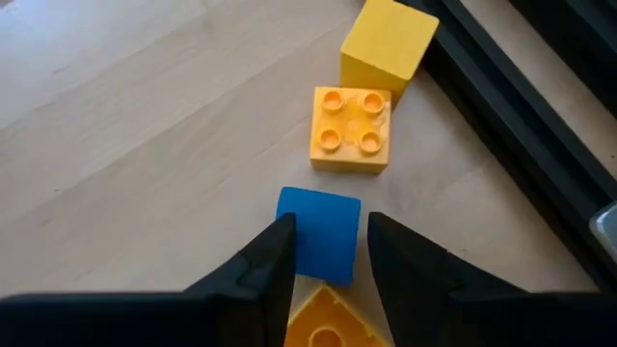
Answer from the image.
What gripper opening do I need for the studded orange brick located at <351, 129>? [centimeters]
It measures about 3.2 cm.

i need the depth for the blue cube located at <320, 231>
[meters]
0.111 m, roughly.

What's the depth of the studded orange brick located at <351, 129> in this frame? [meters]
Maybe 0.129 m.

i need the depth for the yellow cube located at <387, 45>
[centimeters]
Looks like 12.4 cm.

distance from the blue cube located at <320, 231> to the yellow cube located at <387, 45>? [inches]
It comes to 3.1 in.

